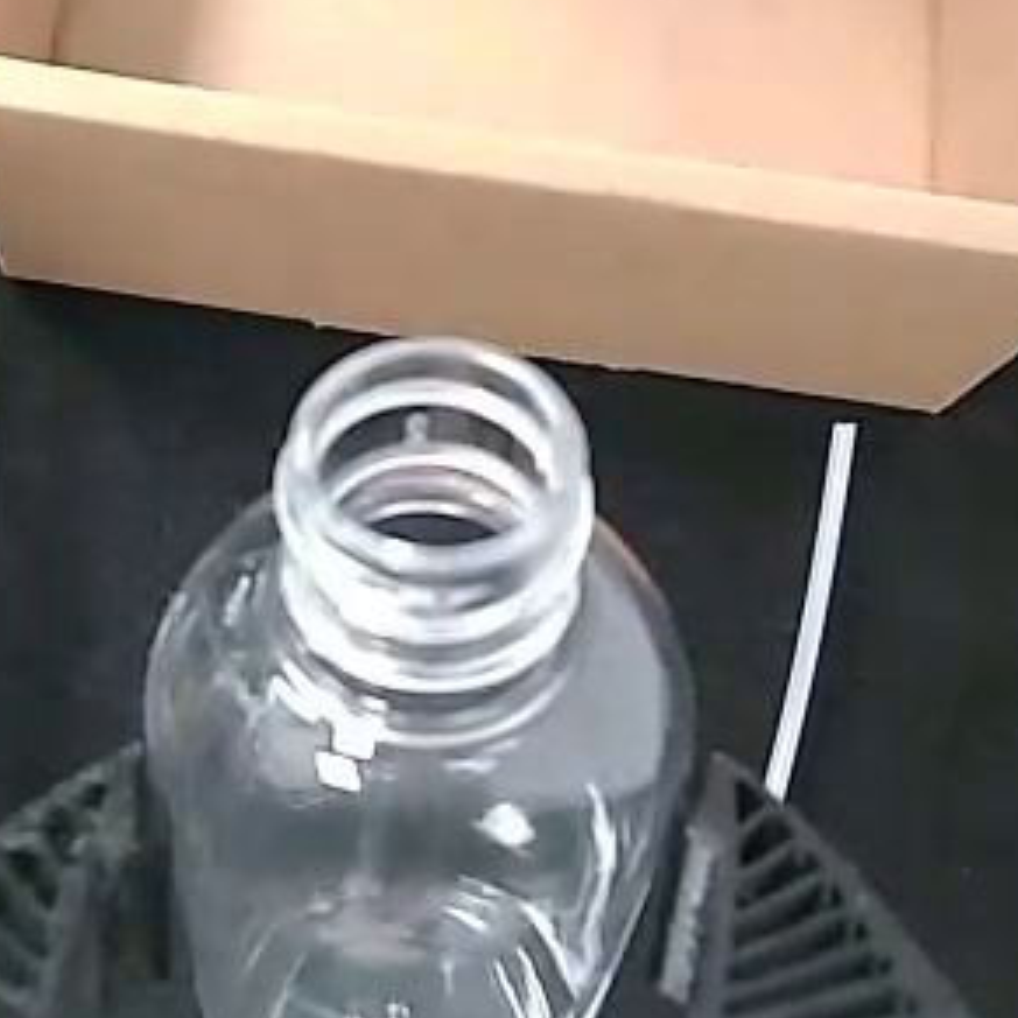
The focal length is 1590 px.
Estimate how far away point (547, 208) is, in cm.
20.0
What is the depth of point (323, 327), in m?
0.24
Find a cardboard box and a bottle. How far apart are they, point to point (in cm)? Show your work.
Cardboard box: pixel (736, 96), depth ≈ 25.2 cm
Bottle: pixel (425, 690), depth ≈ 10.9 cm
Offset across the image ≈ 10.1 cm
Depth offset = 25.2 − 10.9 = 14.3 cm
Straight-line distance = √(offset across the image² + depth offset²) = √(10.1² + 14.3²) = 17.5 cm
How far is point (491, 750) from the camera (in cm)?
11.4
